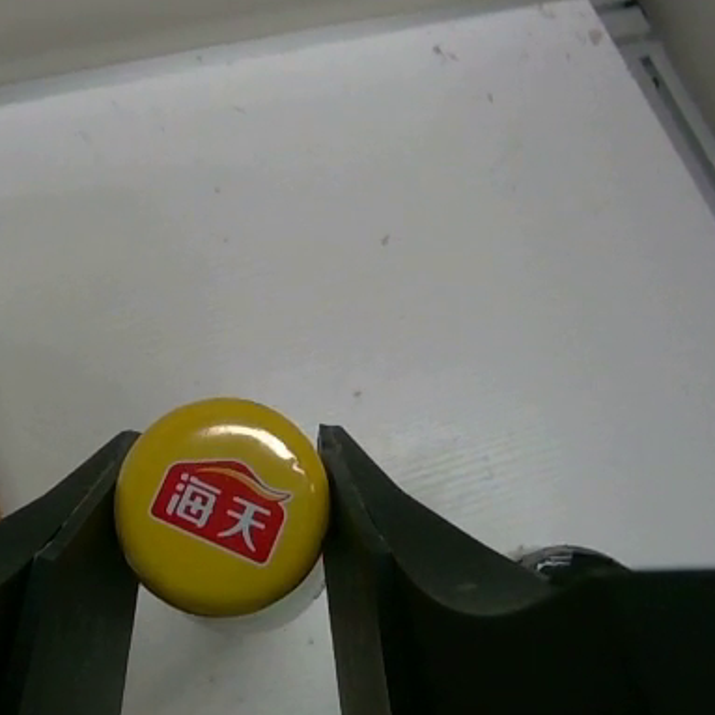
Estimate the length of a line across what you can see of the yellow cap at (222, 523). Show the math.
Actual size ≈ 3.3 cm
Opposite edges: (222, 398), (222, 615)
Size in pixels = 615 - 398 = 217 px
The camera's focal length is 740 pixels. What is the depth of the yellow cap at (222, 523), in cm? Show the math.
Distance from the camera = focal length * actual size / size in pixels = 740 * 3.3 / 217 = 11.3 cm
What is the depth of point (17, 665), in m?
0.067
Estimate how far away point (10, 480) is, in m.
0.343
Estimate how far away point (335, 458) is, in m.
0.122
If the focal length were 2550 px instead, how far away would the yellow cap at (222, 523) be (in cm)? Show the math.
Distance from the camera = focal length * actual size / size in pixels = 2550 * 3.3 / 217 = 38.8 cm
